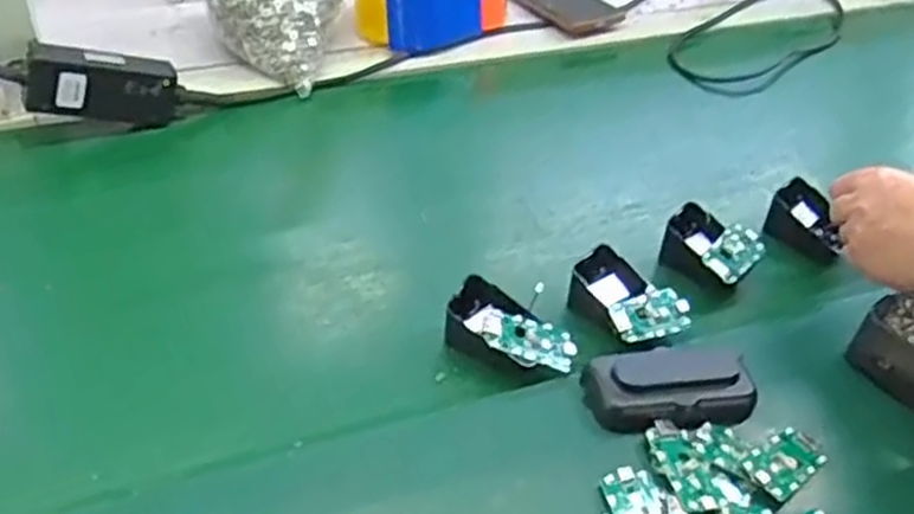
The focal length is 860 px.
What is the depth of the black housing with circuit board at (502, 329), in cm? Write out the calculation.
Opposite edges: (449, 301), (568, 374)
Physical span ≈ 9.2 cm
Apparent span = sqrt((568 - 449)^2 + (374 - 301)^2) = 140 px
Distance from the camera = focal length * physical span / apparent span = 860 * 9.2 / 140 = 56.5 cm
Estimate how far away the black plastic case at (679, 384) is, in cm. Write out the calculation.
Opposite edges: (582, 398), (754, 383)
Physical span ≈ 11.0 cm
Apparent span = sqrt((754 - 582)^2 + (398 - 383)^2) = 173 px
Distance from the camera = focal length * physical span / apparent span = 860 * 11.0 / 173 = 54.7 cm
